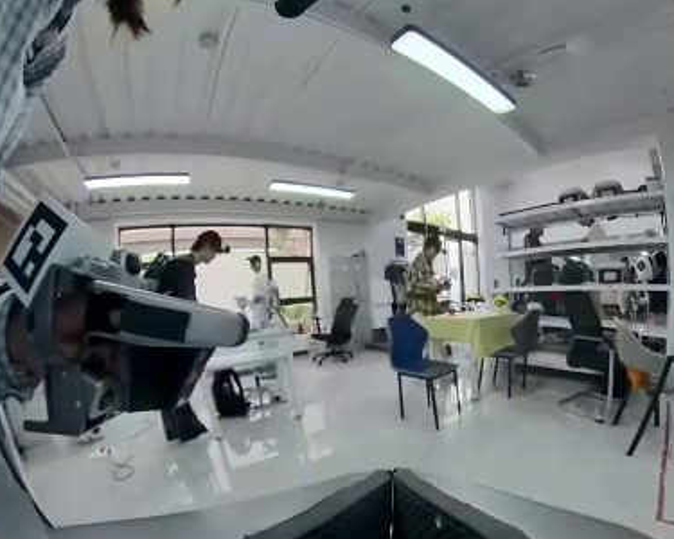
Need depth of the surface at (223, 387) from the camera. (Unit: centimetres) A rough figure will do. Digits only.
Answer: 228
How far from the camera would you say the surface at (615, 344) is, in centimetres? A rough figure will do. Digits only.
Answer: 115
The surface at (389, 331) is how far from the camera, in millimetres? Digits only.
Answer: 1940
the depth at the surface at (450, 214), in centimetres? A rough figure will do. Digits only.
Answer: 586
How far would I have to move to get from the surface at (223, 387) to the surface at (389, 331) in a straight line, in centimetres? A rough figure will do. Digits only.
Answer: 158
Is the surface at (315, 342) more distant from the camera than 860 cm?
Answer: No
